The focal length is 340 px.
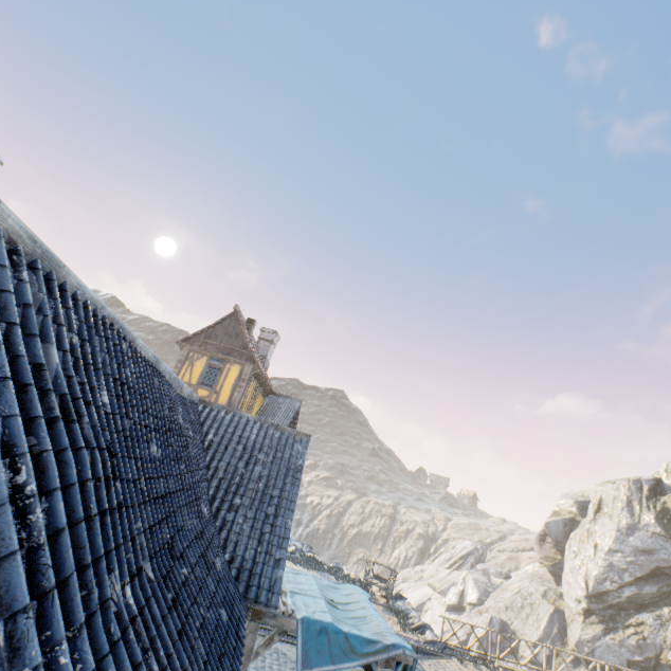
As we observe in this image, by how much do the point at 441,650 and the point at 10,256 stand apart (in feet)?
69.8

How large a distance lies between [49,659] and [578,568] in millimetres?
40694

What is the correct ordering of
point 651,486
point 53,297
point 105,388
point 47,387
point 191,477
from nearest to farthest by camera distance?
point 47,387
point 53,297
point 105,388
point 191,477
point 651,486

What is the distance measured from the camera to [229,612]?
4.39 meters

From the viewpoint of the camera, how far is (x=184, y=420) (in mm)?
6175

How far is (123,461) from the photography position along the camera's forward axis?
9.40ft

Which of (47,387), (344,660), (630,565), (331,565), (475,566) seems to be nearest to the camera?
(47,387)

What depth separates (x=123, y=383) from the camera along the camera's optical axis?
341 cm

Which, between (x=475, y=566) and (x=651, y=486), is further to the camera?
(x=475, y=566)

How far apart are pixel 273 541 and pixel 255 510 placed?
695mm

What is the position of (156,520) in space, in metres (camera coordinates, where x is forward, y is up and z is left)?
(3.23, -1.77, 1.71)

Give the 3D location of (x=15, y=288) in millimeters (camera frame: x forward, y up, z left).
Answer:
(2072, 286, 1968)

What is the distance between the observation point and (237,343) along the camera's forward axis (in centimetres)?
1948

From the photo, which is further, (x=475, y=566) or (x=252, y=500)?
(x=475, y=566)

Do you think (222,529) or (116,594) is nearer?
(116,594)

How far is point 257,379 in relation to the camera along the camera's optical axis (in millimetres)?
20345

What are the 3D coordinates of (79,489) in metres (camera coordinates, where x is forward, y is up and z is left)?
(2.01, -0.92, 1.52)

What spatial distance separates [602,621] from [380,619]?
31.3 metres

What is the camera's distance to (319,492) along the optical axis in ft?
240

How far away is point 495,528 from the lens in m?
72.9

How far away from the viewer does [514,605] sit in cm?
3411

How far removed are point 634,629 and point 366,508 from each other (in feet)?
162

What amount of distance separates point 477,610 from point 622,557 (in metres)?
16.7
